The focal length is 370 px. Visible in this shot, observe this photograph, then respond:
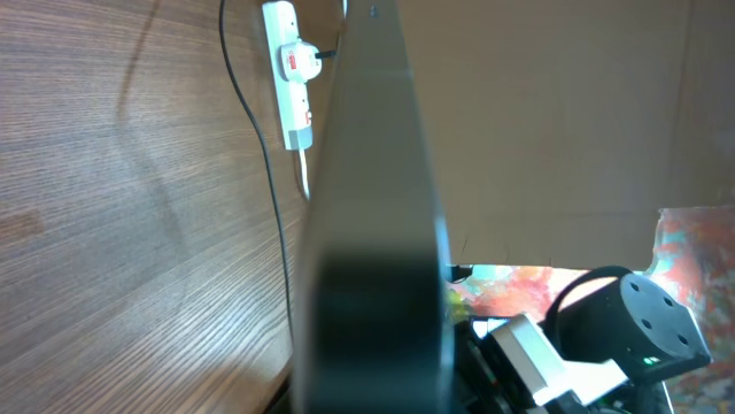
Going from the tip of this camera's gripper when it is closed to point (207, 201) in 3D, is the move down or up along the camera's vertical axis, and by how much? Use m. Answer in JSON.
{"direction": "up", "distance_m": 0.041}

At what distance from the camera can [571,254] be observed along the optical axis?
0.888m

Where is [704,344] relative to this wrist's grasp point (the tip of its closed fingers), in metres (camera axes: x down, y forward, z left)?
(0.052, 0.137, -0.212)

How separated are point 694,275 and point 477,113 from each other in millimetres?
2115

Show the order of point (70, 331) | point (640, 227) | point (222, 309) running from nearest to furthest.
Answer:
point (70, 331), point (222, 309), point (640, 227)

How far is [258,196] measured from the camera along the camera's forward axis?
1.642ft

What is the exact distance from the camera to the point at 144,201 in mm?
336

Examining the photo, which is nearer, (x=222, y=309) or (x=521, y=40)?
(x=222, y=309)

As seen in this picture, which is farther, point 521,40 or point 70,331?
point 521,40

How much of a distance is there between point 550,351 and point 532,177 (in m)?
0.737

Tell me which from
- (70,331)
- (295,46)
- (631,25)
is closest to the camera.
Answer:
(70,331)

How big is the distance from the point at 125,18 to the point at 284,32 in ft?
0.760

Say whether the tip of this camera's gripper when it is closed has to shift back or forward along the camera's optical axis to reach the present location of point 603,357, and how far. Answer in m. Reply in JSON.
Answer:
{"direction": "forward", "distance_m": 0.141}

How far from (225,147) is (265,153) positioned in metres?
0.076

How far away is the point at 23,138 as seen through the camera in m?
0.248

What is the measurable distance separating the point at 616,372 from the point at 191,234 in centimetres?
38.4

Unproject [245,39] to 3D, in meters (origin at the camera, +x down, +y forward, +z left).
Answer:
(-0.212, 0.466, 0.155)

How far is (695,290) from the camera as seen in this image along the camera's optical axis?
6.921 feet

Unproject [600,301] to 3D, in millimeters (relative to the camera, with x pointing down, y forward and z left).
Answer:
(62, 243, -153)

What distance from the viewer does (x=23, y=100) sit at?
248 mm

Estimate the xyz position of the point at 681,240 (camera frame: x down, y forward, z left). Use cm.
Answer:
(18.4, 205.9, -175.1)

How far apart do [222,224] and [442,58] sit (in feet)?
2.068

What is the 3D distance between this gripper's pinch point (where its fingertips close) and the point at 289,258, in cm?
50.2

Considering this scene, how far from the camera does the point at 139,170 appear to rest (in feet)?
1.084

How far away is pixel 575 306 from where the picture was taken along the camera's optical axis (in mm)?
262

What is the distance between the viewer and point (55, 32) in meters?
0.266

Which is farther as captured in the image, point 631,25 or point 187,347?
point 631,25
